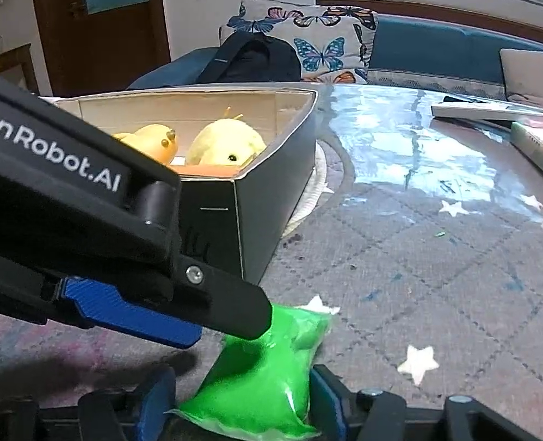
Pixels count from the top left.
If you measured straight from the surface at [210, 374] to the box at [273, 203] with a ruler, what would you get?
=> 10.5 cm
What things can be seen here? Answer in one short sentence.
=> There is a black and blue gripper, a green packet, a box with yellow toys, a table cover with white stars, a butterfly-patterned cushion, a dark bag, a blue sofa and a brown door.
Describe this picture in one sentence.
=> A black robot gripper is at a small shiny green packet on a grey, star-patterned surface, with an open box of yellow toys behind it and a blue sofa in the background.
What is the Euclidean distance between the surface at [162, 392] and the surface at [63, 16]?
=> 276.2 cm
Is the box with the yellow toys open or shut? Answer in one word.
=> Open
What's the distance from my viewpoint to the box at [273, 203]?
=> 21.6 cm
